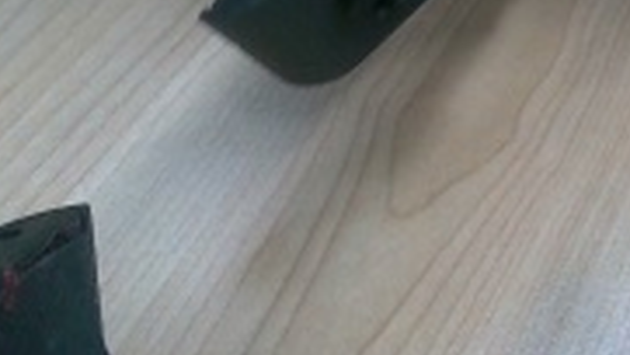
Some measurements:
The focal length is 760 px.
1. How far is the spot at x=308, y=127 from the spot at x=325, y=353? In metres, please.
around 0.049m
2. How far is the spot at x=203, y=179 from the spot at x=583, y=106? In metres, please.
around 0.083m
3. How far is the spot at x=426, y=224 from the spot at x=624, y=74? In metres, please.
around 0.064m
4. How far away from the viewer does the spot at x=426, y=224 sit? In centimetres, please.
around 14.3cm
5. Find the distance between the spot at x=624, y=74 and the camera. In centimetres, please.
around 17.0cm
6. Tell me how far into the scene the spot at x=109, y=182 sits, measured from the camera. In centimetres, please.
around 14.4cm
